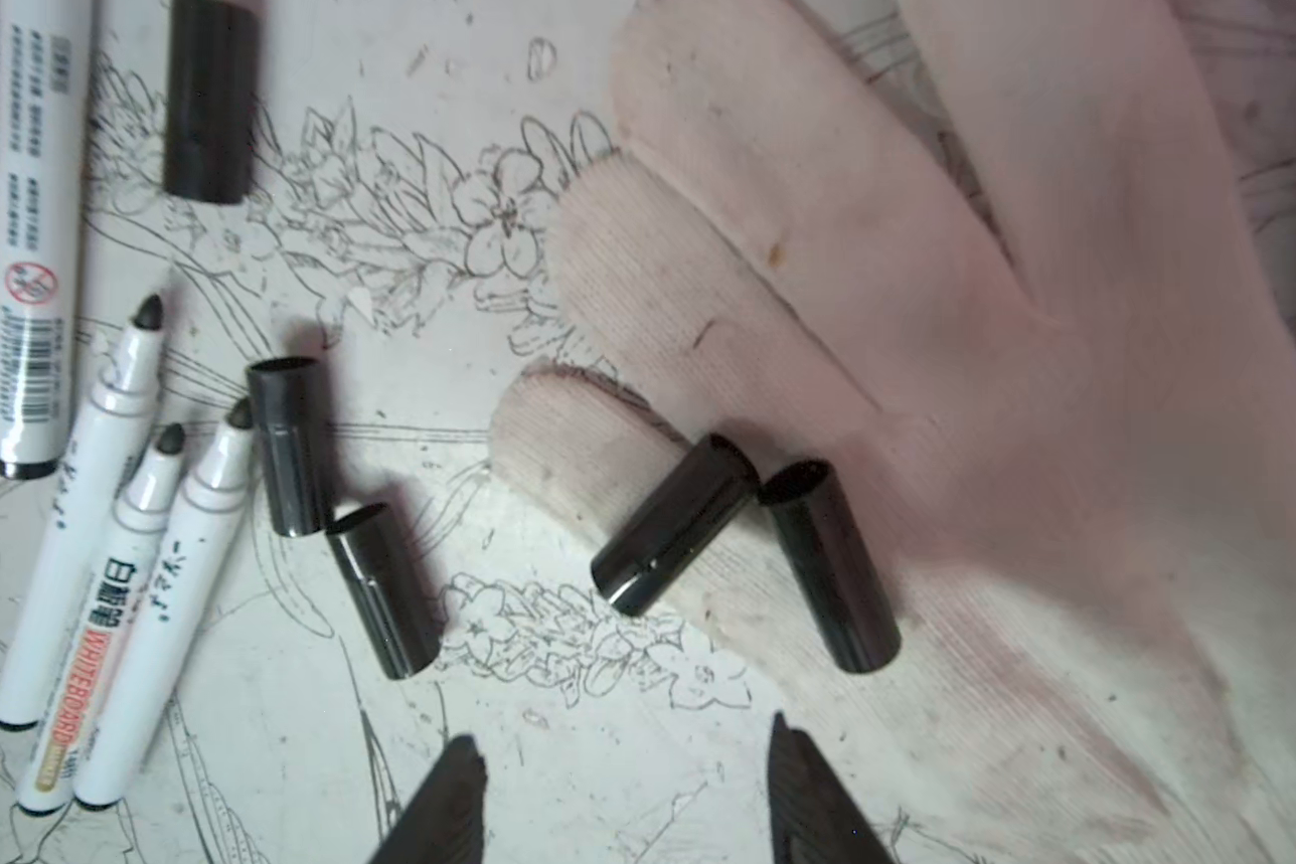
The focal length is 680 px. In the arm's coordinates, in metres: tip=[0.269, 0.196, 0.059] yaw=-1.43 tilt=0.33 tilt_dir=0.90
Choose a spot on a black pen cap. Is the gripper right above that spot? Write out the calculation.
Black pen cap: at (370, 539)
Where the gripper would land: (668, 596)
Error right in the picture: about -0.060 m
Error up in the picture: about 0.010 m
Picture right, in the arm's axes = (cos(yaw), sin(yaw)) = (cos(-1.43), sin(-1.43)) = (0.140, -0.990)
Picture up, in the arm's axes = (-sin(yaw), cos(yaw)) = (0.990, 0.140)
Move = error right * picture right + error up * picture up = -0.060 * (0.140, -0.990) + 0.010 * (0.990, 0.140) = (0.001, 0.061) m
New position = tip + move = (0.269, 0.196) + (0.001, 0.061) = (0.270, 0.257) m
Length of the move = sqrt(0.001^2 + 0.061^2) = 0.061 m
Lined up (within 0.02 m)? 0.061 >= 0.02, so no
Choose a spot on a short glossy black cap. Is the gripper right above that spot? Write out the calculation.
Short glossy black cap: at (705, 489)
Where the gripper would land: (668, 596)
Error right in the picture: about 0.008 m
Error up in the picture: about 0.027 m
Picture right, in the arm's axes = (cos(yaw), sin(yaw)) = (cos(-1.43), sin(-1.43)) = (0.140, -0.990)
Picture up, in the arm's axes = (-sin(yaw), cos(yaw)) = (0.990, 0.140)
Move = error right * picture right + error up * picture up = 0.008 * (0.140, -0.990) + 0.027 * (0.990, 0.140) = (0.028, -0.004) m
New position = tip + move = (0.269, 0.196) + (0.028, -0.004) = (0.297, 0.192) m
Length of the move = sqrt(0.028^2 + (-0.004)^2) = 0.028 m
Lined up (within 0.02 m)? 0.028 >= 0.02, so no
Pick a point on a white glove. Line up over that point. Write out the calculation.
White glove: at (1222, 593)
Where the gripper would land: (668, 596)
Error right in the picture: about 0.094 m
Error up in the picture: about 0.013 m
Picture right, in the arm's axes = (cos(yaw), sin(yaw)) = (cos(-1.43), sin(-1.43)) = (0.140, -0.990)
Picture up, in the arm's axes = (-sin(yaw), cos(yaw)) = (0.990, 0.140)
Move = error right * picture right + error up * picture up = 0.094 * (0.140, -0.990) + 0.013 * (0.990, 0.140) = (0.026, -0.091) m
New position = tip + move = (0.269, 0.196) + (0.026, -0.091) = (0.295, 0.105) m
Length of the move = sqrt(0.026^2 + (-0.091)^2) = 0.095 m
Lined up before the move (within 0.02 m)? 0.095 >= 0.02, so no
